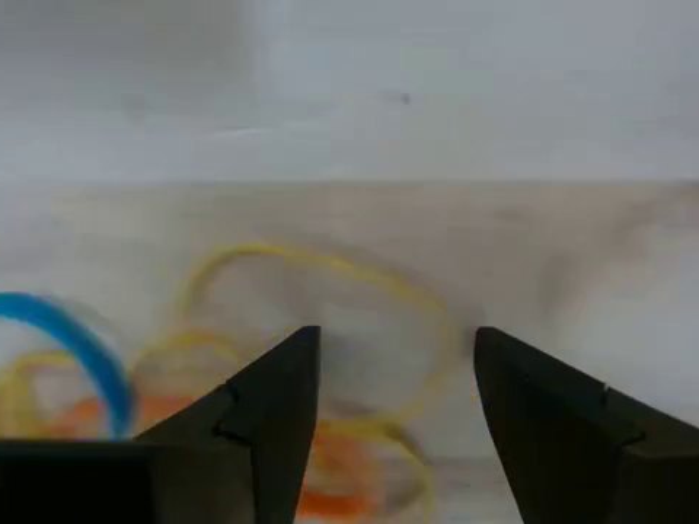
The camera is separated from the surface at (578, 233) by 106mm.
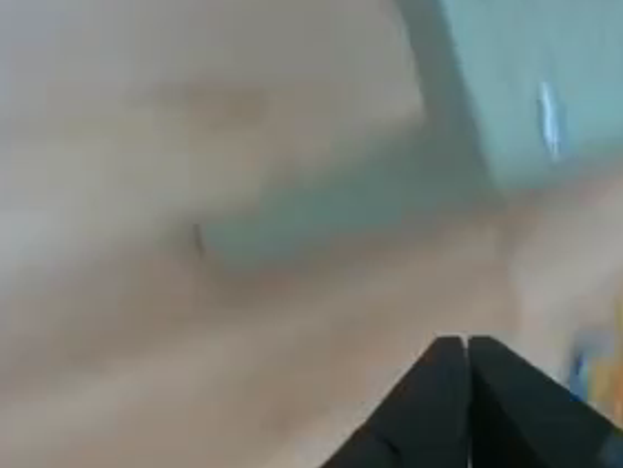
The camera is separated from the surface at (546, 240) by 355mm.
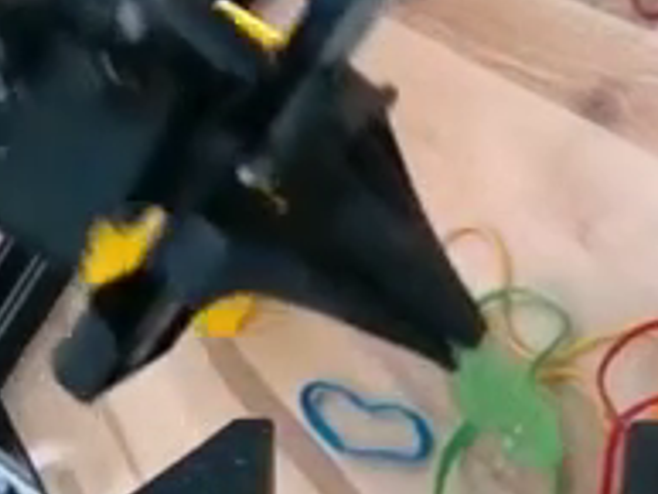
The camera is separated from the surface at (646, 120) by 429mm.
